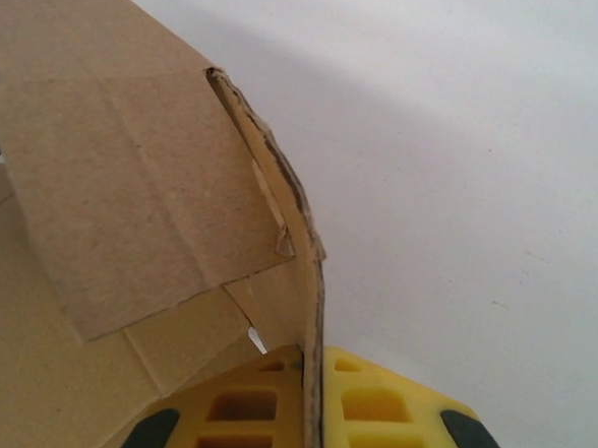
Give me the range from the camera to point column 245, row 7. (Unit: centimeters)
25.9 centimeters or so.
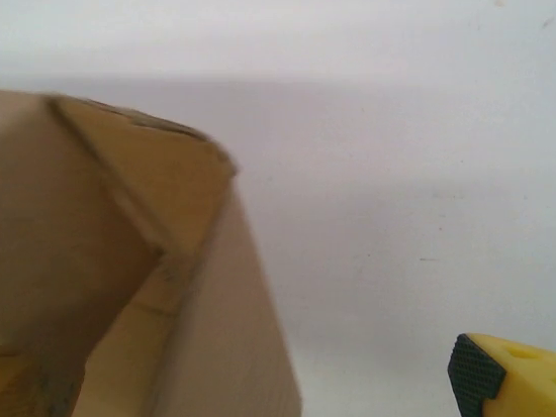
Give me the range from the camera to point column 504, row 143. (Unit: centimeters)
19.9 centimeters or so.
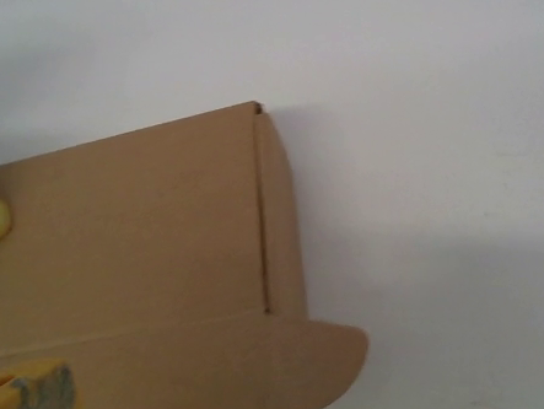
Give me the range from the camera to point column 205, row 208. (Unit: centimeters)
20.3 centimeters or so.
